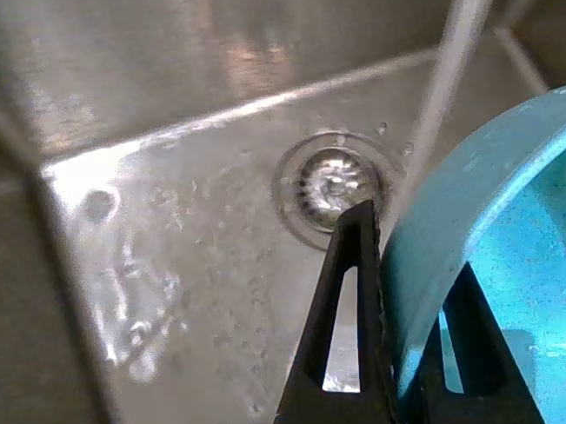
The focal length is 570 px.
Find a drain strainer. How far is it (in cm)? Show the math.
Location: (336, 171)
Endpoints: (281, 216), (383, 147)
Apparent size = sqrt((383 - 281)^2 + (216 - 147)^2) = 123 px
Physical size ≈ 11.2 cm
Depth = focal length * physical size / apparent size = 570 * 11.2 / 123 = 51.9 cm
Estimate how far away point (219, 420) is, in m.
0.41
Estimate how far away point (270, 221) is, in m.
0.47
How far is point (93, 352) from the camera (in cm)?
41.7
